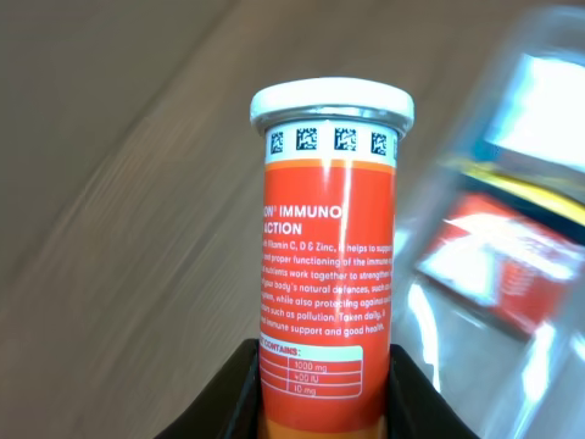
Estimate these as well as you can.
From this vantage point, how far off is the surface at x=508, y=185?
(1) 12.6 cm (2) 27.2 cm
(2) 27.2 cm
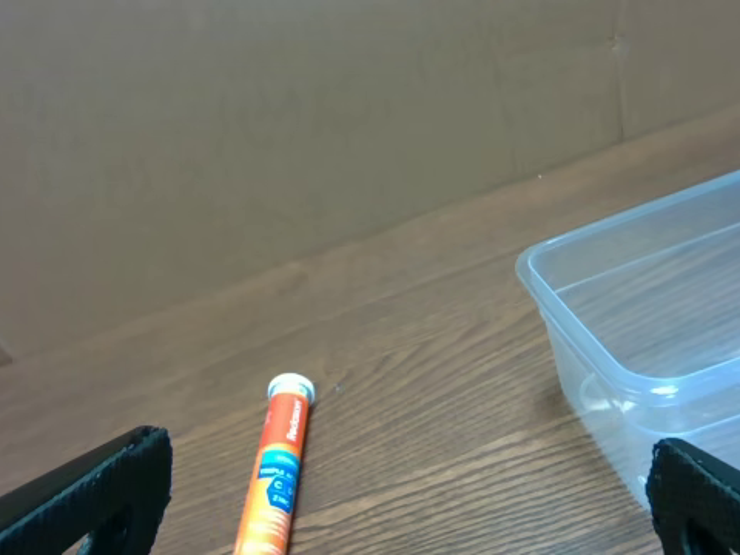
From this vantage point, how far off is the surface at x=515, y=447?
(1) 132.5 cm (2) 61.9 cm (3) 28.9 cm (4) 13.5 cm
(3) 28.9 cm
